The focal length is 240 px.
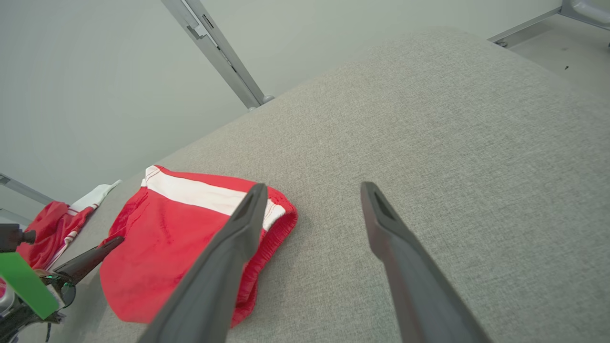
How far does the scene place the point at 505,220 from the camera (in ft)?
0.509

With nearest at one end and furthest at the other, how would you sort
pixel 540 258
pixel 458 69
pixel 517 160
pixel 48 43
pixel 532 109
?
pixel 540 258, pixel 517 160, pixel 532 109, pixel 458 69, pixel 48 43

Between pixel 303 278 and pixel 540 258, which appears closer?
pixel 540 258

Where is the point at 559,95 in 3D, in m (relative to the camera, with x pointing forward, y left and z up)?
(0.193, -0.219, 0.065)

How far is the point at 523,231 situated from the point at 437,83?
6.94 inches

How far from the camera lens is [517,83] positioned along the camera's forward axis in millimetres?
218

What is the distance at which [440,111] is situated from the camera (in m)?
0.231

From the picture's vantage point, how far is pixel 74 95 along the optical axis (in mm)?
633

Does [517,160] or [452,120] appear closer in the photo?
[517,160]

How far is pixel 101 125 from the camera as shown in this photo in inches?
27.79

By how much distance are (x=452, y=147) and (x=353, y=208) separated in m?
0.101

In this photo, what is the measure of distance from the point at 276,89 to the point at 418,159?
581 mm

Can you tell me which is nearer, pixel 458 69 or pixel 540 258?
pixel 540 258

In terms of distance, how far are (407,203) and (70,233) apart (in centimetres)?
57.4

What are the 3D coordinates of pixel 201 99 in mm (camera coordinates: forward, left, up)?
(690, 306, 209)

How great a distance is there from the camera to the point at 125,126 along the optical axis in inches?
28.42

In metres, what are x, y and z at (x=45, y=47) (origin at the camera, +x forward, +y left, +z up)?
(0.542, 0.645, 0.306)

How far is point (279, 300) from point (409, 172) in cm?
15.3

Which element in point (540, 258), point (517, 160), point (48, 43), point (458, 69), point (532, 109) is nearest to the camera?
point (540, 258)

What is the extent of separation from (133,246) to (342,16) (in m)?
0.646

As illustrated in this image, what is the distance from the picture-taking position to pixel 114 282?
23.9cm

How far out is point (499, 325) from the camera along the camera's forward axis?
0.130 meters

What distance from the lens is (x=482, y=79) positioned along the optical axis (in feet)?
0.776
